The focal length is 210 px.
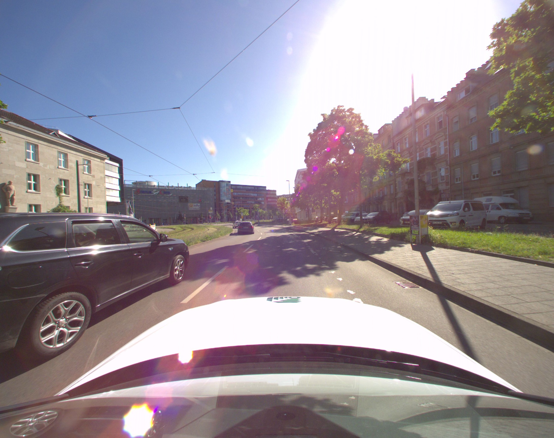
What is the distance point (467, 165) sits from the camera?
2550 centimetres

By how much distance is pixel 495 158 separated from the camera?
2227cm

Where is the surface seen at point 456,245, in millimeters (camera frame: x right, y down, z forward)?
(6150, 957, 7240)

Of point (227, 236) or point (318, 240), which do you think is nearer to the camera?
point (318, 240)

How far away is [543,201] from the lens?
18.2 m

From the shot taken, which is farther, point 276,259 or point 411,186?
point 411,186

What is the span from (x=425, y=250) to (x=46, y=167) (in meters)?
39.1

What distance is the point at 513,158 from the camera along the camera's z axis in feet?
67.1

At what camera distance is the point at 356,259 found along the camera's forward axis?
746 centimetres

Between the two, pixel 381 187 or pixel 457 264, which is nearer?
pixel 457 264

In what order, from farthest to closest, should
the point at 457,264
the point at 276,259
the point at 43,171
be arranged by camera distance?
the point at 43,171 → the point at 276,259 → the point at 457,264

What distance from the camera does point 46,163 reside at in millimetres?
25403

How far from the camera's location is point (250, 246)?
38.8 ft

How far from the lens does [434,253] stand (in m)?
6.83

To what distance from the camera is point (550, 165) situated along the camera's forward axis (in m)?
17.7

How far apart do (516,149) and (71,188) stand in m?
52.2

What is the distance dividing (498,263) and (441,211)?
9402mm

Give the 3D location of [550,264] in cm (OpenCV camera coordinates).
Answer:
(607, 105, 466)

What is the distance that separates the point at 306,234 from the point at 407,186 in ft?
92.0

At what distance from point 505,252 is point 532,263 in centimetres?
98

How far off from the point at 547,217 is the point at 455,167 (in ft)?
37.1

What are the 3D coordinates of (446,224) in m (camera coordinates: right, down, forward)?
(9.80, 0.40, 12.24)

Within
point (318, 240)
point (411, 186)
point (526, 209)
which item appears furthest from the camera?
point (411, 186)
